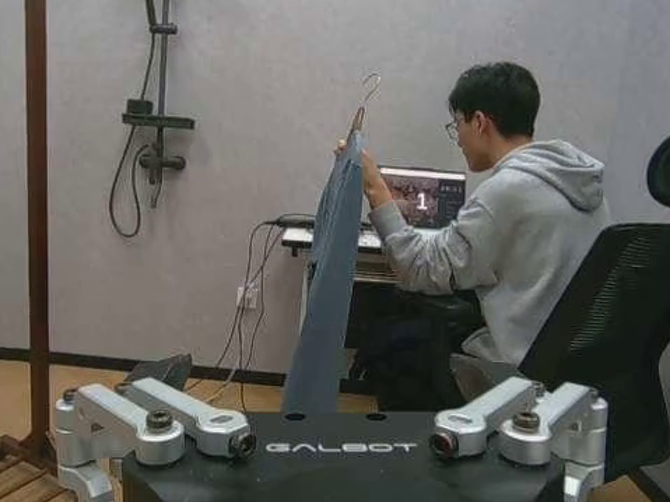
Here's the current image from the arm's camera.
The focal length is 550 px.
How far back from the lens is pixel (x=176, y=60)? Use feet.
around 7.2 feet
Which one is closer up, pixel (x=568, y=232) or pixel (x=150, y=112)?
pixel (x=568, y=232)
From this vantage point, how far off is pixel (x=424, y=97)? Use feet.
around 7.3 feet
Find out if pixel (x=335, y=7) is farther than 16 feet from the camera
no
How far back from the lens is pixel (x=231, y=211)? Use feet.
around 7.6 feet
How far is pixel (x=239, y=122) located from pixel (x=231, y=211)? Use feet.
around 1.2 feet
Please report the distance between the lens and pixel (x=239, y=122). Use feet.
around 7.4 feet
